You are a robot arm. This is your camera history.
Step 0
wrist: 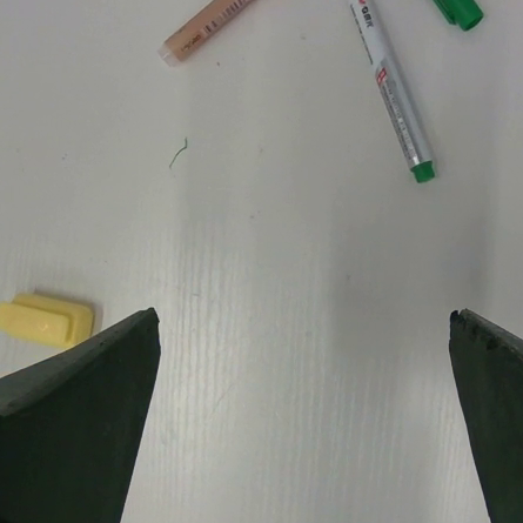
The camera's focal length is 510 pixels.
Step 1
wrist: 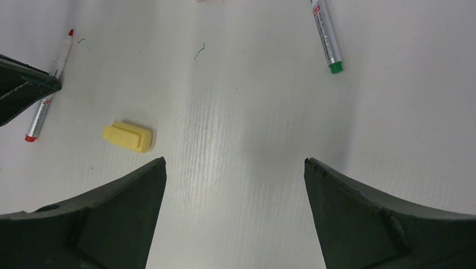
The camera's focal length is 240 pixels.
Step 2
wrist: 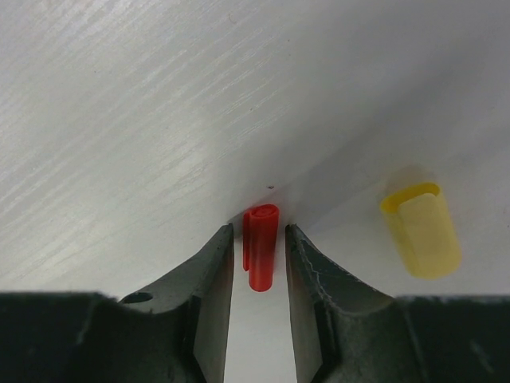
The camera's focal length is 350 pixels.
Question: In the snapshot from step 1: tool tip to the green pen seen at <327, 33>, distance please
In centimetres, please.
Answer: about 13.1 cm

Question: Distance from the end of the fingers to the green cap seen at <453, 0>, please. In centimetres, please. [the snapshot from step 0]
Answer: about 17.2 cm

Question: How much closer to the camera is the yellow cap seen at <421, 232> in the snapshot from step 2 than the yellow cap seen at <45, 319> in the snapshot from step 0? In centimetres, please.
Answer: 12.0 cm

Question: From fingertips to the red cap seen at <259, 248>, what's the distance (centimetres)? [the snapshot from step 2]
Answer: about 0.8 cm

